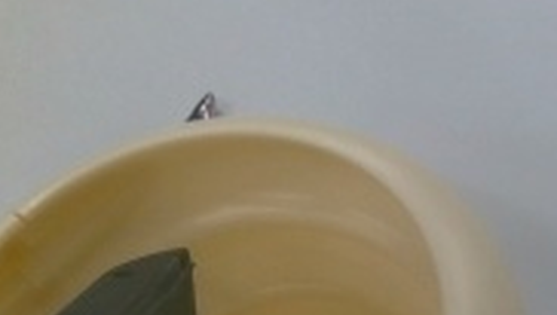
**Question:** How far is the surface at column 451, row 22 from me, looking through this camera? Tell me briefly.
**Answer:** Depth: 28.7 cm.

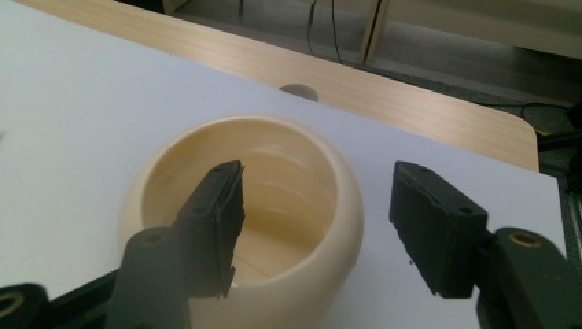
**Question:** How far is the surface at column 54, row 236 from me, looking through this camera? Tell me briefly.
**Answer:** Depth: 20.6 cm.

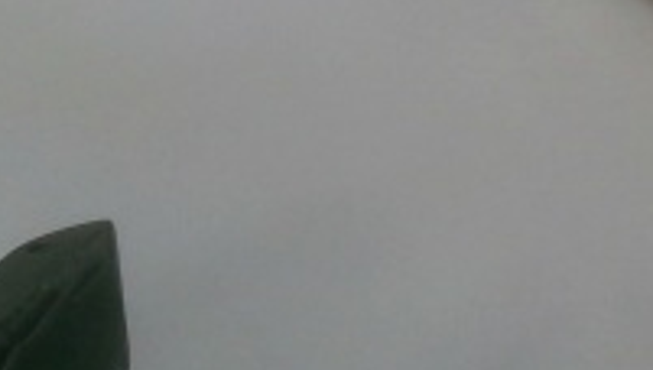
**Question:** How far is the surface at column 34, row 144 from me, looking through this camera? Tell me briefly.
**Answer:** Depth: 21.7 cm.

